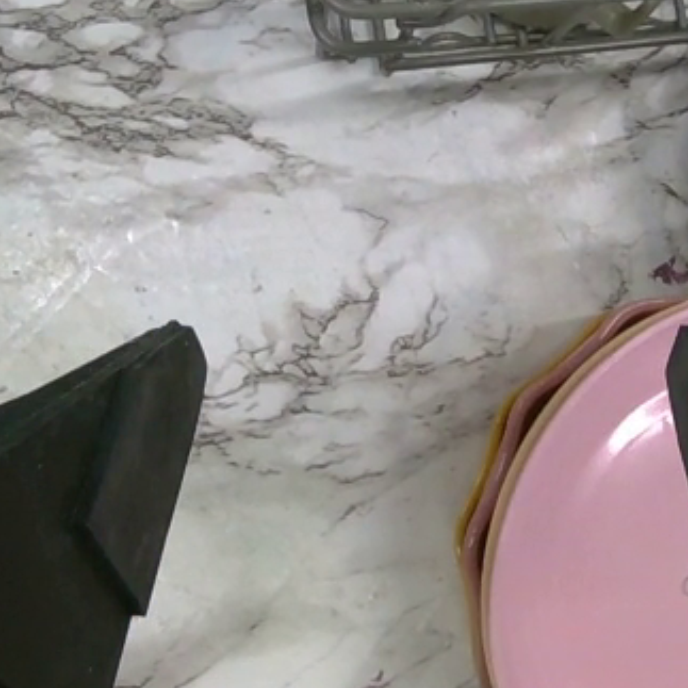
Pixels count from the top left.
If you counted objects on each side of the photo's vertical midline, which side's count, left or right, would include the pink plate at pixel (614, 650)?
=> right
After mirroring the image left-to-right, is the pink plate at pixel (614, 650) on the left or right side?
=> left
